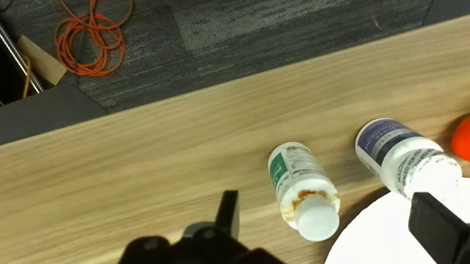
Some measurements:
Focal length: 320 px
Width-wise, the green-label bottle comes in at 3.9 cm.
